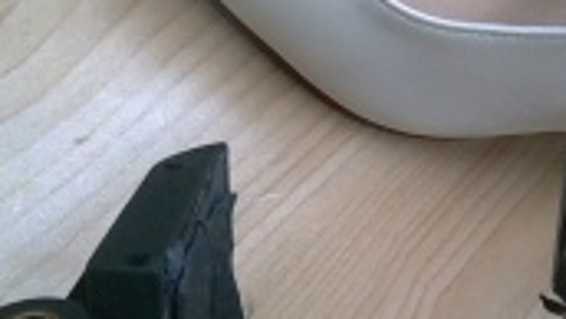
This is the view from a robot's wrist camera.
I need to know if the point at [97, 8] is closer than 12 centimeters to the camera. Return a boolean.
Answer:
False
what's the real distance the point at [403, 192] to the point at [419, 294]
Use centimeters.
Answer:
My estimate is 3 centimeters.
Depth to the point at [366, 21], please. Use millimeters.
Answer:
Close to 161 millimeters.
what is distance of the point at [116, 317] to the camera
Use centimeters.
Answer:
Close to 7 centimeters.
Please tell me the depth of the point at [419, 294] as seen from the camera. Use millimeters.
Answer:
It's roughly 176 millimeters from the lens.
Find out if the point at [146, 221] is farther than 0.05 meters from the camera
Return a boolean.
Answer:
True
